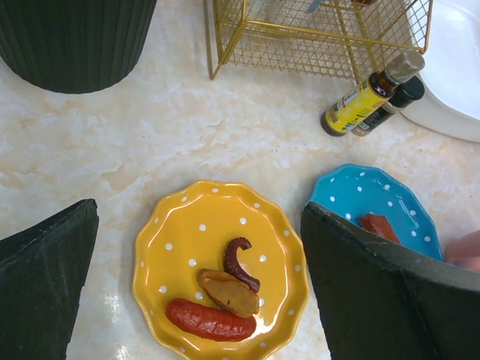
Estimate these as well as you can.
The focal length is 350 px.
[request] Which object is closer to the gripper's fingertips, the yellow-capped sauce bottle seen at x=351, y=110 or the yellow plate seen at x=212, y=213?
[reply] the yellow plate
[request] Please indicate whether the robot's gripper is to the left or right of the black ribbed bin seen at x=67, y=18 in the image.
[reply] right
[request] Judging by depth from the camera, is the black ribbed bin seen at x=67, y=18 farther or closer than the yellow-capped sauce bottle seen at x=351, y=110?
[reply] closer
[request] To be placed on the black ribbed bin seen at x=67, y=18, does the yellow plate seen at x=212, y=213 have to go down or up in the frame?
[reply] up
